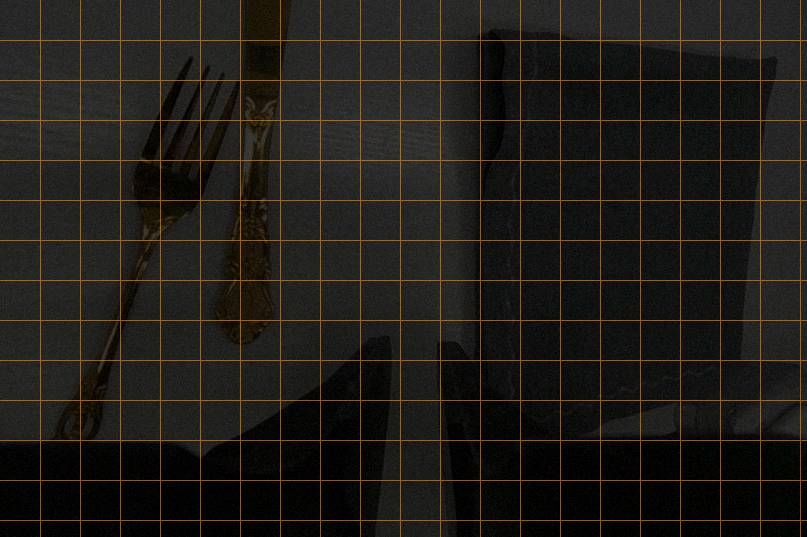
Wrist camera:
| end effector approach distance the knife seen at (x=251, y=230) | 9.0 centimetres |
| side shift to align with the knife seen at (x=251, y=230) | left by 7.6 centimetres |
